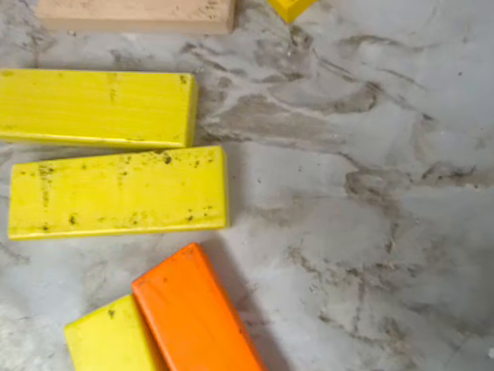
How long is the pale yellow side block at x=151, y=191 from one end to the other?
=> 90 mm
